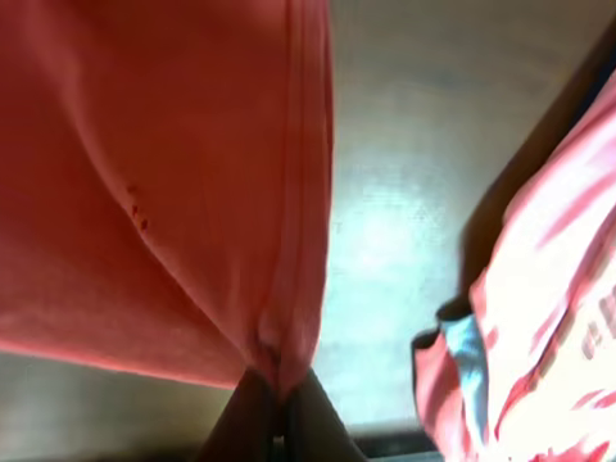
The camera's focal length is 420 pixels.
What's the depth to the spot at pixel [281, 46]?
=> Around 19.4 centimetres.
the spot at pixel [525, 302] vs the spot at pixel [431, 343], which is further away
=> I think the spot at pixel [431, 343].
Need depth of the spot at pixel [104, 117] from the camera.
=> The camera is 19.2 centimetres from the spot at pixel [104, 117].
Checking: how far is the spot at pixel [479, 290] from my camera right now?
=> It's about 29.1 centimetres away.
